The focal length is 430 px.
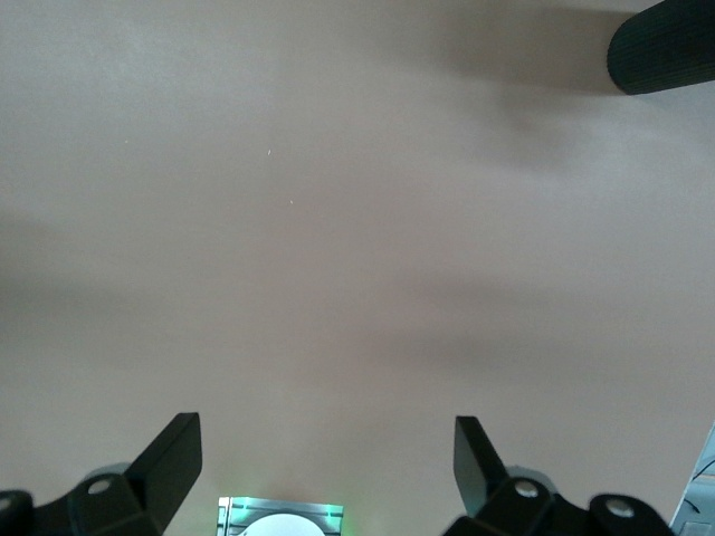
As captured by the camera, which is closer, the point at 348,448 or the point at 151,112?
the point at 151,112

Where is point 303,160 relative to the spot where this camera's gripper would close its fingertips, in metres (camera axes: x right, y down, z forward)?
(-0.062, -0.200, 0.388)

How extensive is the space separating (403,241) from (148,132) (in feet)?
1.155

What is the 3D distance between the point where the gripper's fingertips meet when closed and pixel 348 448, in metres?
0.546

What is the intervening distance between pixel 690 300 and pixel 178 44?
790 mm

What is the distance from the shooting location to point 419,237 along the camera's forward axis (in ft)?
1.932

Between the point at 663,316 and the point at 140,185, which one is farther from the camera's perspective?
the point at 663,316

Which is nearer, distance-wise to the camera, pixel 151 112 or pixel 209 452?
pixel 151 112

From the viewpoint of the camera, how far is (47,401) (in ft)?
2.001

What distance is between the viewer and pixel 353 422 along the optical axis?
0.654 m

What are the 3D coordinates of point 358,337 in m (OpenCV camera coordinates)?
(-0.003, 0.097, 0.619)

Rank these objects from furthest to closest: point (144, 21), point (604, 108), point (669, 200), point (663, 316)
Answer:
point (663, 316) → point (669, 200) → point (604, 108) → point (144, 21)

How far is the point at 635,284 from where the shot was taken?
629mm

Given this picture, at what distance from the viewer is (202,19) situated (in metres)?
0.502

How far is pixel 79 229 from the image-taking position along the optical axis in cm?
55.3

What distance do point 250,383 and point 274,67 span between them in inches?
16.81

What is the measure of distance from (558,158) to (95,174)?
598 millimetres

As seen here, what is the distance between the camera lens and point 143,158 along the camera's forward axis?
0.537m

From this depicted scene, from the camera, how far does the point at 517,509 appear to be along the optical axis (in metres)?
0.097

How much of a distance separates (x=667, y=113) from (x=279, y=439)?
71.1 cm

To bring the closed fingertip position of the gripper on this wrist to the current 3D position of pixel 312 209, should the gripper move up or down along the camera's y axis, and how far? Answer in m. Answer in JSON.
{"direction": "up", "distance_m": 0.139}

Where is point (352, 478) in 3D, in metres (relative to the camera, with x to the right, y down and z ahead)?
(-0.012, 0.330, 0.680)

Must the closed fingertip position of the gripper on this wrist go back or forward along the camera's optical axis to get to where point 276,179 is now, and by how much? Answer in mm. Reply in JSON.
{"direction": "forward", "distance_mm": 392}

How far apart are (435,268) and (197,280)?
32.5 centimetres

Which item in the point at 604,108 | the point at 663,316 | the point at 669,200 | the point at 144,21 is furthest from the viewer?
the point at 663,316

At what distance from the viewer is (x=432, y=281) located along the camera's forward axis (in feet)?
1.988

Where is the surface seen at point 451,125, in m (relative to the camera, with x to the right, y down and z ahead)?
(0.118, -0.185, 0.554)
